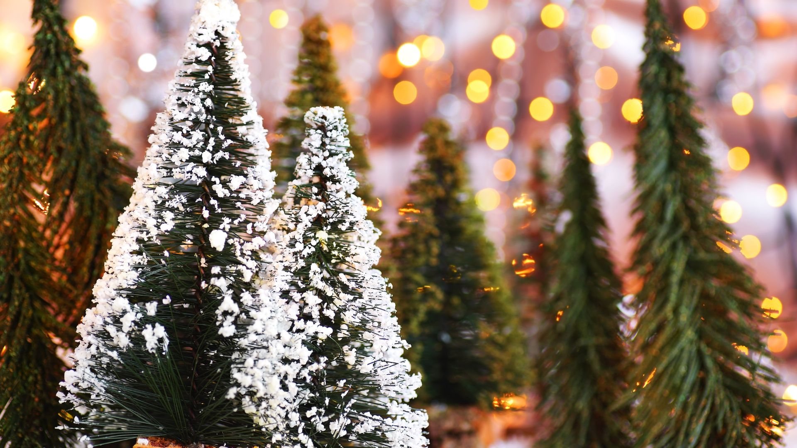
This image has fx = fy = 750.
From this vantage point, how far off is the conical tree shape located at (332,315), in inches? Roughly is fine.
10 inches

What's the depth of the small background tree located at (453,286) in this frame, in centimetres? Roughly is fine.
40 centimetres

